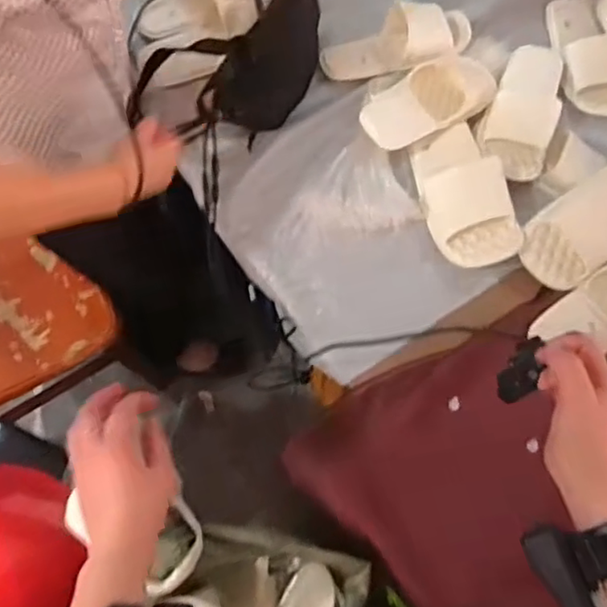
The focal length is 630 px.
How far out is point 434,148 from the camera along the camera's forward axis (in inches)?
36.92

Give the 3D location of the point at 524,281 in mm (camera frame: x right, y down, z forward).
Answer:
(303, -30, 853)

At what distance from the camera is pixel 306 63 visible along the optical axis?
96.5 cm

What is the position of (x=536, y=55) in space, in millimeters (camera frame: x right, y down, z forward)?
(381, -405, 1017)

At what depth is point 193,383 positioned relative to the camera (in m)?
1.529

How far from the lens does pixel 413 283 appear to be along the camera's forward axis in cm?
87.0

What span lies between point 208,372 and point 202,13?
82.3 cm

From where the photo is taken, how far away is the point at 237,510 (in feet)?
5.032

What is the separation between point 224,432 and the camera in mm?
1551

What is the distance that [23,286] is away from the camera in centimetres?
112.4

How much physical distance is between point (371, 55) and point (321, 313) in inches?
17.00

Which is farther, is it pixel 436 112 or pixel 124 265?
pixel 124 265

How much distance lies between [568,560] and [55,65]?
0.684 m

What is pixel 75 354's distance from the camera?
1.067m

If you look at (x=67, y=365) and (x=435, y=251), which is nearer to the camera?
(x=435, y=251)

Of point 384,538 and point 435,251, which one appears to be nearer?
point 384,538

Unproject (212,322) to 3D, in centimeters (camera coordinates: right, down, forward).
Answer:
(-21.3, 4.5, 147.7)

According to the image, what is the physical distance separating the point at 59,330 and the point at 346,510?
24.08 inches

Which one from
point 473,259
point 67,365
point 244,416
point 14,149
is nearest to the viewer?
point 14,149

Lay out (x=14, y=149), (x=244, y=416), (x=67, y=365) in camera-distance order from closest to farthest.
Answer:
(x=14, y=149) < (x=67, y=365) < (x=244, y=416)

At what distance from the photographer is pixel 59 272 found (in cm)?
112.4

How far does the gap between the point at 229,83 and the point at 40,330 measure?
0.547 m

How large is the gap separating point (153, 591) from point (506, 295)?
0.567 meters
